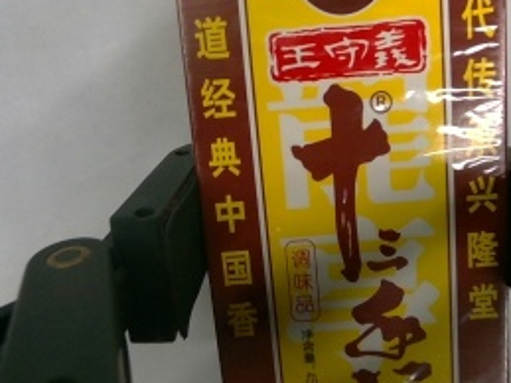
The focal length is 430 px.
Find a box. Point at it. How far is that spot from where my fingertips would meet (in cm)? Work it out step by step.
Where the fingertips would meet: at (344, 174), depth ≈ 11.4 cm
Box: at (340, 2), depth ≈ 6.8 cm
Ahead = object depth - fingertip depth = 6.8 - 11.4 = -4.6 cm
Right of the fingertips ≈ -0.4 cm
Down from the fingertips ≈ -3.0 cm
Total distance = sqrt(ahead^2 + right^2 + down^2) = sqrt((-4.6)^2 + (-0.4)^2 + (-3.0)^2) = 5.5 cm
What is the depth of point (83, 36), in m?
0.102
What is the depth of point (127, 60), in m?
0.103
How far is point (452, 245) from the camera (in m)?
0.076
